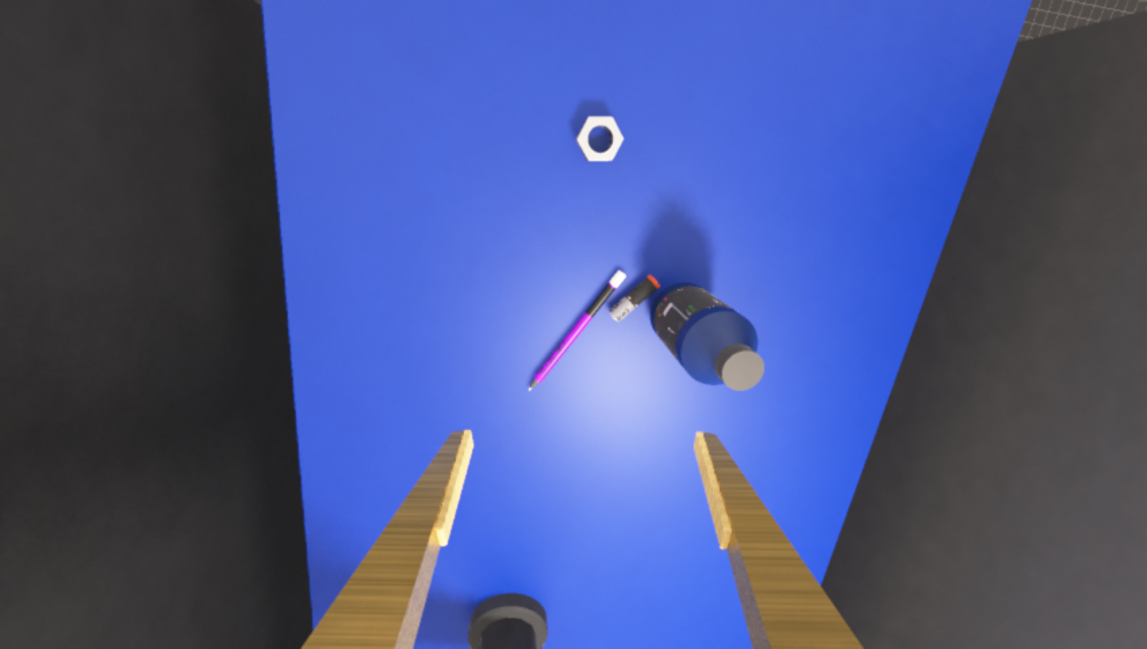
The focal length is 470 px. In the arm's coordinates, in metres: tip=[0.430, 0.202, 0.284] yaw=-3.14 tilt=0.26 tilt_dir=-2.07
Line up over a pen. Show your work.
Pen: at (578, 327)
Where the gripper would land: (541, 253)
Offset right in the picture: about 0.032 m
Offset up in the picture: about -0.068 m
Picture right, in the arm's axes = (cos(yaw), sin(yaw)) = (cos(-3.14), sin(-3.14)) = (-1.000, -0.002)
Picture up, in the arm's axes = (-sin(yaw), cos(yaw)) = (0.002, -1.000)
Move = offset right * picture right + offset up * picture up = 0.032 * (-1.000, -0.002) + (-0.068) * (0.002, -1.000) = (-0.032, 0.068) m
New position = tip + move = (0.430, 0.202) + (-0.032, 0.068) = (0.398, 0.270) m
Length of the move = sqrt((-0.032)^2 + 0.068^2) = 0.075 m
Already lined up (within 0.02 m)? 0.075 >= 0.02, so no
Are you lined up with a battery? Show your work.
Battery: at (633, 298)
Where the gripper would land: (541, 253)
Offset right in the picture: about 0.082 m
Offset up in the picture: about -0.040 m
Picture right, in the arm's axes = (cos(yaw), sin(yaw)) = (cos(-3.14), sin(-3.14)) = (-1.000, -0.002)
Picture up, in the arm's axes = (-sin(yaw), cos(yaw)) = (0.002, -1.000)
Move = offset right * picture right + offset up * picture up = 0.082 * (-1.000, -0.002) + (-0.040) * (0.002, -1.000) = (-0.082, 0.040) m
New position = tip + move = (0.430, 0.202) + (-0.082, 0.040) = (0.348, 0.242) m
Length of the move = sqrt((-0.082)^2 + 0.040^2) = 0.091 m
Lined up (within 0.02 m)? 0.091 >= 0.02, so no
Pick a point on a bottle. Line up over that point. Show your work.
Bottle: at (708, 337)
Where the gripper would land: (541, 253)
Offset right in the picture: about 0.116 m
Offset up in the picture: about -0.045 m
Picture right, in the arm's axes = (cos(yaw), sin(yaw)) = (cos(-3.14), sin(-3.14)) = (-1.000, -0.002)
Picture up, in the arm's axes = (-sin(yaw), cos(yaw)) = (0.002, -1.000)
Move = offset right * picture right + offset up * picture up = 0.116 * (-1.000, -0.002) + (-0.045) * (0.002, -1.000) = (-0.116, 0.045) m
New position = tip + move = (0.430, 0.202) + (-0.116, 0.045) = (0.314, 0.247) m
Length of the move = sqrt((-0.116)^2 + 0.045^2) = 0.124 m
Already lined up (within 0.02 m)? 0.124 >= 0.02, so no
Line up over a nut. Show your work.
Nut: at (612, 133)
Where the gripper would land: (541, 253)
Offset right in the picture: about 0.058 m
Offset up in the picture: about 0.097 m
Picture right, in the arm's axes = (cos(yaw), sin(yaw)) = (cos(-3.14), sin(-3.14)) = (-1.000, -0.002)
Picture up, in the arm's axes = (-sin(yaw), cos(yaw)) = (0.002, -1.000)
Move = offset right * picture right + offset up * picture up = 0.058 * (-1.000, -0.002) + 0.097 * (0.002, -1.000) = (-0.058, -0.097) m
New position = tip + move = (0.430, 0.202) + (-0.058, -0.097) = (0.372, 0.105) m
Length of the move = sqrt((-0.058)^2 + (-0.097)^2) = 0.113 m
Already lined up (within 0.02 m)? 0.113 >= 0.02, so no
